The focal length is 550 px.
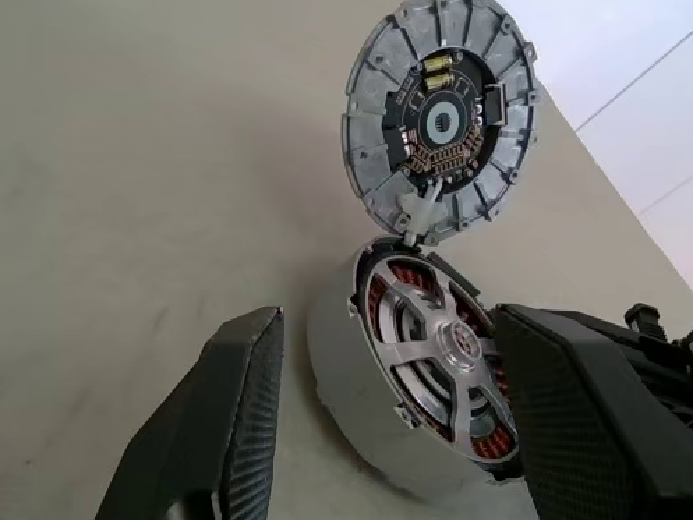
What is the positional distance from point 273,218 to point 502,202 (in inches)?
3.71

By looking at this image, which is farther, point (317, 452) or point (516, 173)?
point (516, 173)

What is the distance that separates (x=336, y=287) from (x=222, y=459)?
0.116 m

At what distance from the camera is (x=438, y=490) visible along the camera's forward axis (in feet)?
0.546

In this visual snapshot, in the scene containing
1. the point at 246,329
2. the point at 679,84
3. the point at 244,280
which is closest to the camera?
the point at 246,329

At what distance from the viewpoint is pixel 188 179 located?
200 mm

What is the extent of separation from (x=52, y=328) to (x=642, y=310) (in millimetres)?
224

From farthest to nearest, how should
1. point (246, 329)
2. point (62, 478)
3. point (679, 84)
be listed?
1. point (679, 84)
2. point (62, 478)
3. point (246, 329)

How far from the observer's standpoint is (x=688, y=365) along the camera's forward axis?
7.90 inches

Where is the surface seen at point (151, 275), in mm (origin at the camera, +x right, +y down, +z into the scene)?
(-58, 5, 162)

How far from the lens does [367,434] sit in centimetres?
16.0

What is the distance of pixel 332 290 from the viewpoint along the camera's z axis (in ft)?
0.585

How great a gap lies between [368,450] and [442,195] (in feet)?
0.332

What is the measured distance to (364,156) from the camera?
0.625ft

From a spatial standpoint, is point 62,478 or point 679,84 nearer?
point 62,478

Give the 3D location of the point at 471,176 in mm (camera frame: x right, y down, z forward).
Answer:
(50, -33, 221)

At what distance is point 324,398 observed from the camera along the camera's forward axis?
167 millimetres

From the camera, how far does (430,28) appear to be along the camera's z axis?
7.47 inches

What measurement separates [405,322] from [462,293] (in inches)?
1.57

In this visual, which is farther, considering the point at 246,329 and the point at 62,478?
the point at 62,478

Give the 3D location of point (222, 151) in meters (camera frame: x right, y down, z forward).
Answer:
(-0.051, -0.045, 0.224)

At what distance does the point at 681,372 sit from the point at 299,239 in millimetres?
151

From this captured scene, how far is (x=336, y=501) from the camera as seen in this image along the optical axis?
15.7cm
